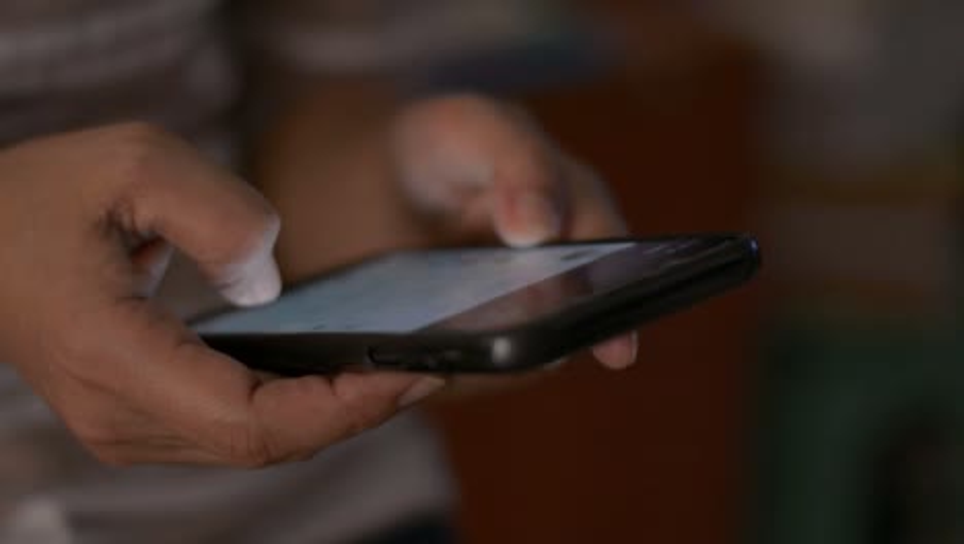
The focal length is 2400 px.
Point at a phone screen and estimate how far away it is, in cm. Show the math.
Pixel: (452, 289)
Opposite edges: (196, 326), (707, 244)
Size in pixels = √((707 - 196)² + (326 - 244)²) = 518 px
Real size ≈ 11.0 cm
Depth = focal length × real size / size in pixels = 2400 × 11.0 / 518 = 51.0 cm
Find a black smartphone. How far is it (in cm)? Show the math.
Pixel: (478, 306)
Opposite edges: (202, 338), (759, 260)
Size in pixels = √((759 - 202)² + (338 - 260)²) = 562 px
Real size ≈ 11.3 cm
Depth = focal length × real size / size in pixels = 2400 × 11.3 / 562 = 48.3 cm
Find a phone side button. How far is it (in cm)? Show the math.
Pixel: (406, 361)
Opposite edges: (369, 357), (443, 365)
Size in pixels = √((443 - 369)² + (365 - 357)²) = 74 px
Real size ≈ 1.4 cm
Depth = focal length × real size / size in pixels = 2400 × 1.4 / 74 = 45.4 cm
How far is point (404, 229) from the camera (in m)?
0.643
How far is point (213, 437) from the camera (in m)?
0.464
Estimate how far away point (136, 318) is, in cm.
46.3
